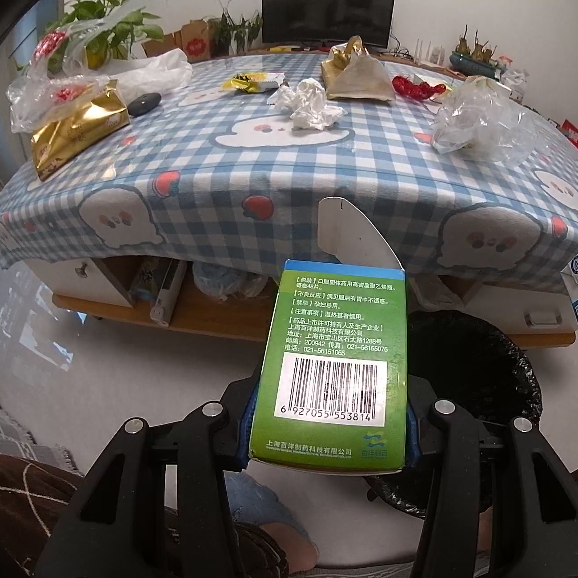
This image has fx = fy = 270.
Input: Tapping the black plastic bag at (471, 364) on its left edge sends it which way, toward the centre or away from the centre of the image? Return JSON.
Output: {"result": "away from the centre"}
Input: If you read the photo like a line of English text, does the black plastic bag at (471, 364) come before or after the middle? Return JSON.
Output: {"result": "after"}
